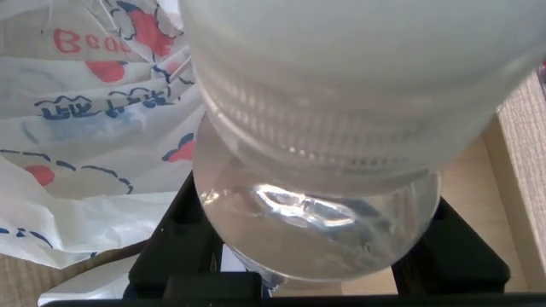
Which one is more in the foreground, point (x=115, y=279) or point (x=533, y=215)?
point (x=115, y=279)
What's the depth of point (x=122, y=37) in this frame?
approx. 221 mm
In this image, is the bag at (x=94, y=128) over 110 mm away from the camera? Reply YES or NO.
YES
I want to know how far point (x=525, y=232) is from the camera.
approx. 178 mm
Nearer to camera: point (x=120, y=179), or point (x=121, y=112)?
point (x=120, y=179)
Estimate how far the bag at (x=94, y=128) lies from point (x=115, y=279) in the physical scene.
approx. 103 mm
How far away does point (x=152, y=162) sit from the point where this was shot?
approx. 193 mm
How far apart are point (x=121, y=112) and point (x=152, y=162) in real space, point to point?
approx. 49 mm
